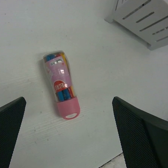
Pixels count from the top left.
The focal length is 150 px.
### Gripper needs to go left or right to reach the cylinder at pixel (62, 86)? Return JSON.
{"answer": "left"}

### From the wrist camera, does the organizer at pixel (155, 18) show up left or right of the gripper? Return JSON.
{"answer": "right"}

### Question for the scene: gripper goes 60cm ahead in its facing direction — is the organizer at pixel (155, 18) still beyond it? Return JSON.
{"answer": false}

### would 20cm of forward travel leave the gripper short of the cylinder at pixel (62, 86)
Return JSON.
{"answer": false}

